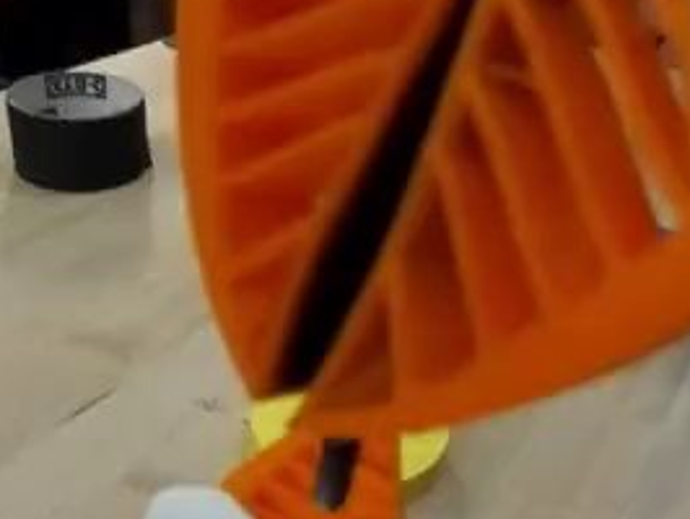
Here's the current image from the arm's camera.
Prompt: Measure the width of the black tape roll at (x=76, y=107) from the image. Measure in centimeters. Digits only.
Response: 8.1

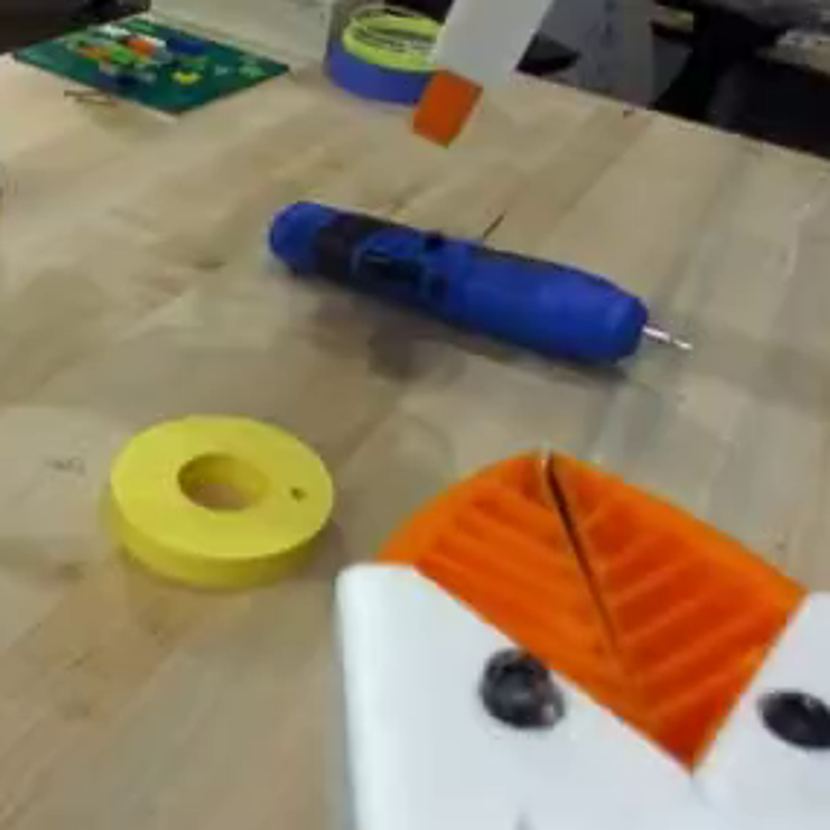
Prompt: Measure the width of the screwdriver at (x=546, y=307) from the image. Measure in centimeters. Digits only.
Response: 4.3

